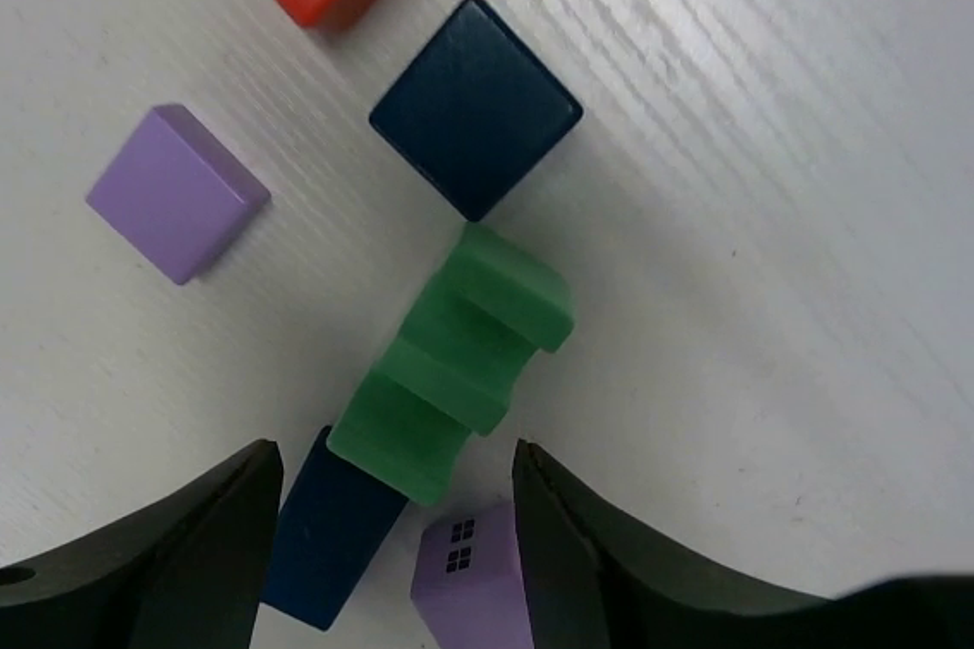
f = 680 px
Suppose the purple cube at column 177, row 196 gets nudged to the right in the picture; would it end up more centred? Yes
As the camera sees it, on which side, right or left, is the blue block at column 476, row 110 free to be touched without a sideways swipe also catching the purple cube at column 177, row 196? Right
